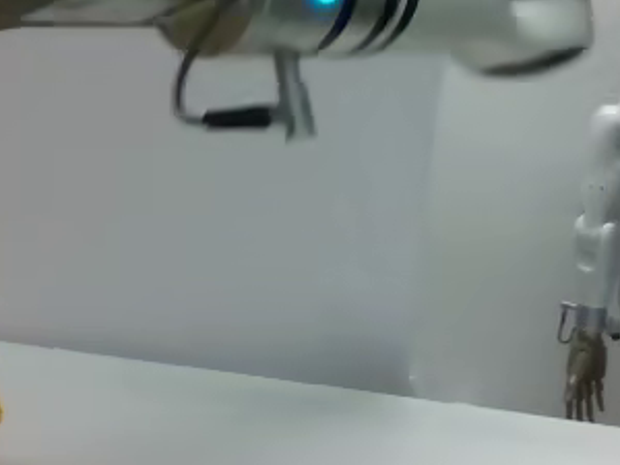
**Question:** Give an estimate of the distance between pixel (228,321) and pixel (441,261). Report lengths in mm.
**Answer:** 1621

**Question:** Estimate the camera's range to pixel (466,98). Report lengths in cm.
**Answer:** 237.8

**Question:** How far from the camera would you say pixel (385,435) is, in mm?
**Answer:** 738

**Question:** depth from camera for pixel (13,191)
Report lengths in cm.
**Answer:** 82.6

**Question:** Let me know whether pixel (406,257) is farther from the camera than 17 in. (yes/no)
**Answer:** yes

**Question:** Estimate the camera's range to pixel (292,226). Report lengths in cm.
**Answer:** 83.0

